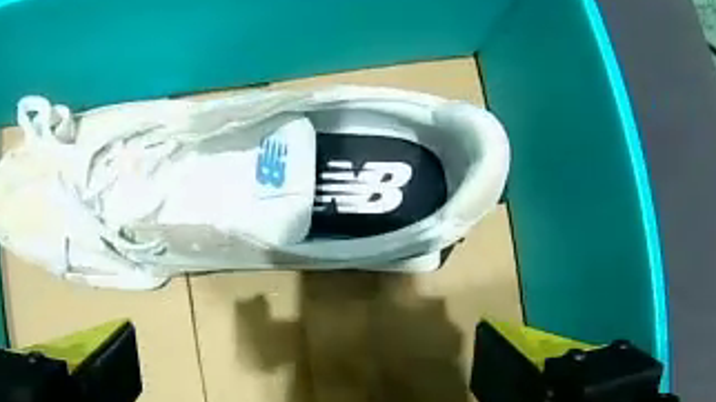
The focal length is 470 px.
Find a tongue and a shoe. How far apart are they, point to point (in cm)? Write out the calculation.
Tongue: at (254, 192), depth: about 19.4 cm
Shoe: at (130, 196), depth: about 19.9 cm
Gap in the image plane: about 5.7 cm
Depth gap = 19.9 - 19.4 = 0.5 cm
Straight-line distance = sqrt(gap in the image plane^2 + depth gap^2) = sqrt(5.7^2 + 0.5^2) = 5.7 cm
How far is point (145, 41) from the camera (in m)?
0.23
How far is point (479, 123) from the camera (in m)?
0.18
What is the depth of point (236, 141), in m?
0.21
